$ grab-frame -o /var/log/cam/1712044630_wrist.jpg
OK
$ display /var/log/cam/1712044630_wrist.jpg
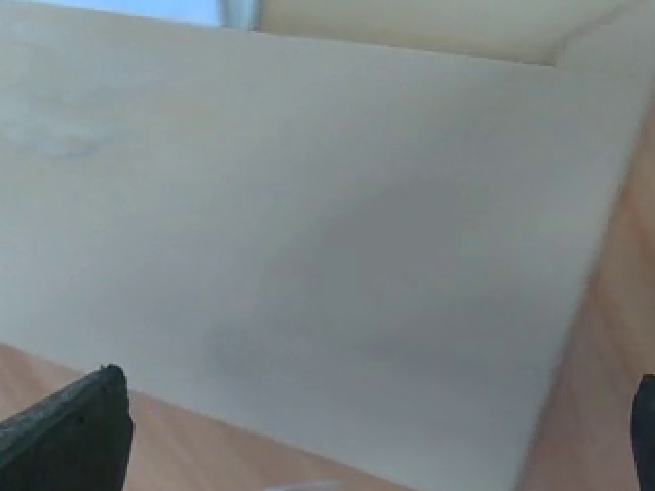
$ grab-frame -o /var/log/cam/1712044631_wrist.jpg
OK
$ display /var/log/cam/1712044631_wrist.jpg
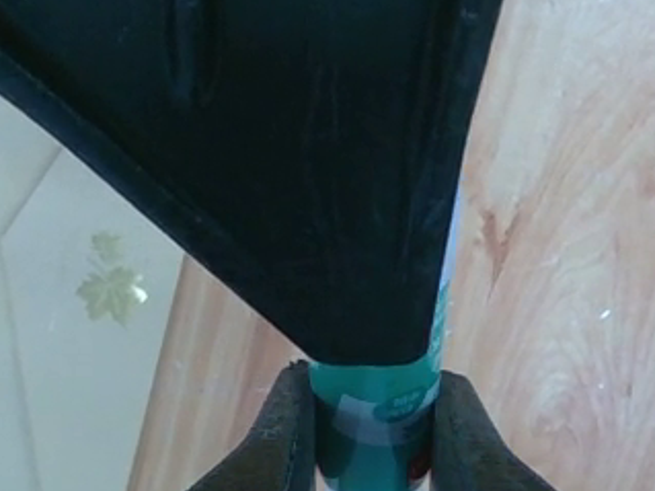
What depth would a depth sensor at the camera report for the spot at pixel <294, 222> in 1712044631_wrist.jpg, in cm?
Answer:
8.3
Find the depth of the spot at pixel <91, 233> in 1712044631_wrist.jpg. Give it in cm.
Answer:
30.5
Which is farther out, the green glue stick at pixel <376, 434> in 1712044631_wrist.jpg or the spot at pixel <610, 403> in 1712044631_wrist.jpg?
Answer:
spot at pixel <610, 403> in 1712044631_wrist.jpg
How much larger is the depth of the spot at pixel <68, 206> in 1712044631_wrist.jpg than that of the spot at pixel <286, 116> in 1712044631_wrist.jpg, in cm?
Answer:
22.7
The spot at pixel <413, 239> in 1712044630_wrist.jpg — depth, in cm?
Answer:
15.5
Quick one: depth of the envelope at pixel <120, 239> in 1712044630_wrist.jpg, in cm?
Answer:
18.0
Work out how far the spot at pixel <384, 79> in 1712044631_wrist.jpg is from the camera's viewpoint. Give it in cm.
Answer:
7.6
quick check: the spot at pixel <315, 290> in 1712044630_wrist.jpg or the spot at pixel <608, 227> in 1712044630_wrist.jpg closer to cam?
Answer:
spot at pixel <608, 227> in 1712044630_wrist.jpg
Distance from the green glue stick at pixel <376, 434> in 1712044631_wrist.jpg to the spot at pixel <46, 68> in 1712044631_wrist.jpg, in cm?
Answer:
6.9
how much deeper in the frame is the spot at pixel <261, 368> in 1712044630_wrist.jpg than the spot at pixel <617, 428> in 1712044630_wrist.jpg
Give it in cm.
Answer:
2.5
